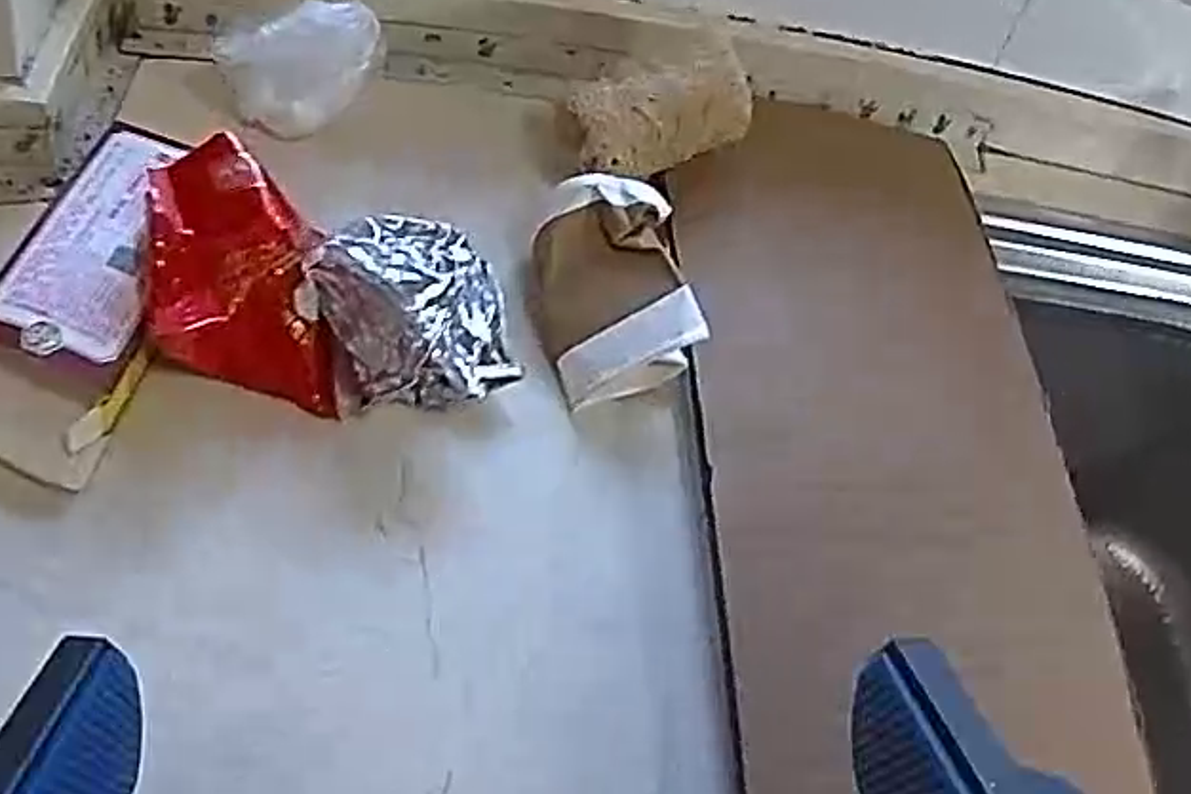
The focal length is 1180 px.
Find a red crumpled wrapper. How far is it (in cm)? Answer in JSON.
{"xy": [233, 296], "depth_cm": 36.3}
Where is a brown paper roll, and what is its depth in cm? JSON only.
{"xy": [613, 286], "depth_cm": 42.7}
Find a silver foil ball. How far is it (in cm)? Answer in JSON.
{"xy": [423, 315], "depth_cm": 37.9}
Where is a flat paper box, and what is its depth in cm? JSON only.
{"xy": [52, 324], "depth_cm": 36.7}
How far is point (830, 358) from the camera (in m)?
0.45
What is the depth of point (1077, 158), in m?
0.58
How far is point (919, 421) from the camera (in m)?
0.44
